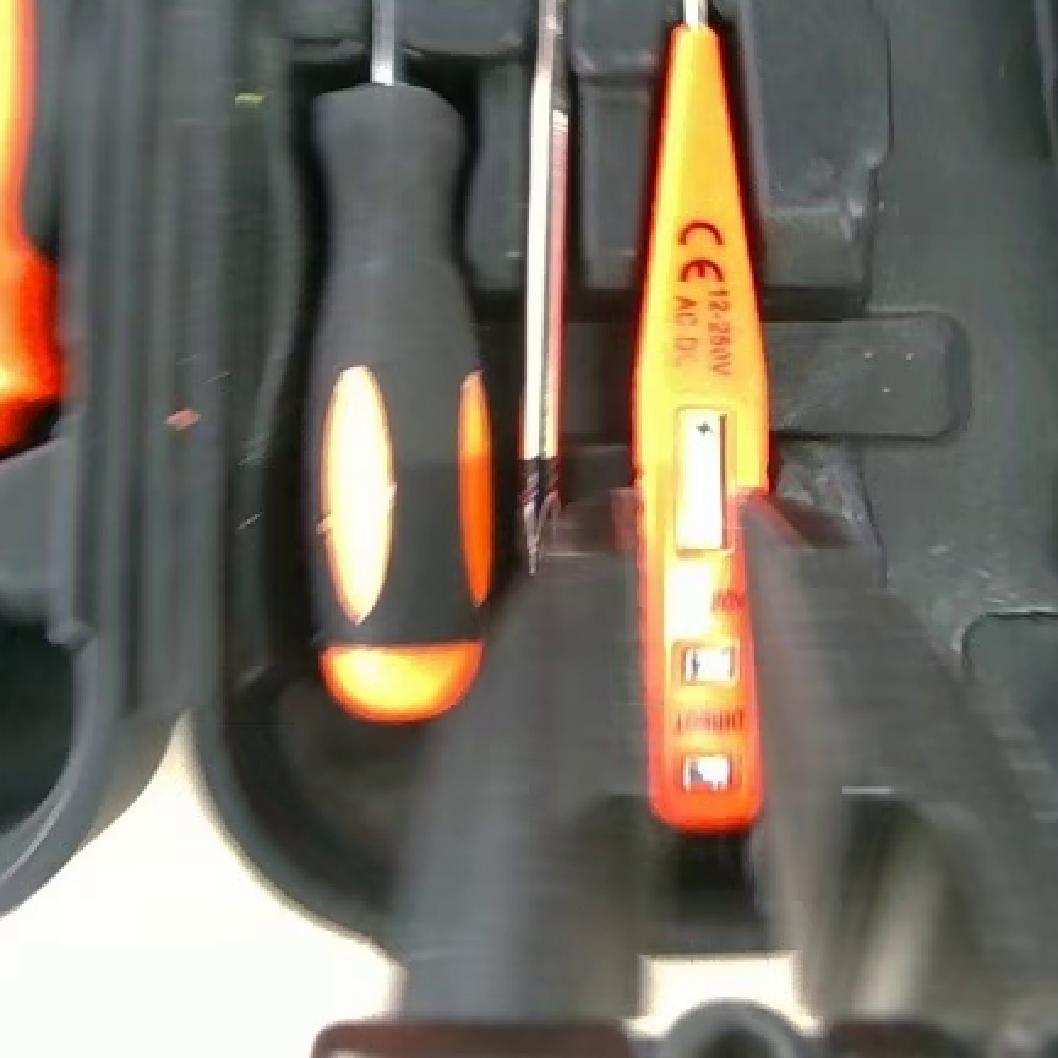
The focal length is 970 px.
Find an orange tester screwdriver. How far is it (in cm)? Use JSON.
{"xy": [701, 407], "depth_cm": 11.3}
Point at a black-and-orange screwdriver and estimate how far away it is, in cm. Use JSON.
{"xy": [397, 434], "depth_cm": 12.1}
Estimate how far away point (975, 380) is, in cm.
14.1
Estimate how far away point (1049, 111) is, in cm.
14.2
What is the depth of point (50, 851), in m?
0.117
